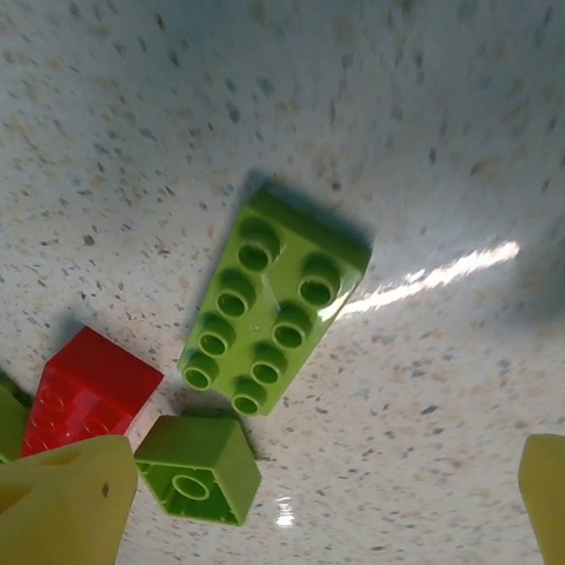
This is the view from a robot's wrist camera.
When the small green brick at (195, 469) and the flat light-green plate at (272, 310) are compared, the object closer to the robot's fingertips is the flat light-green plate.
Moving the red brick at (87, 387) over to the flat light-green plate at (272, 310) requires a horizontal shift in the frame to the right.
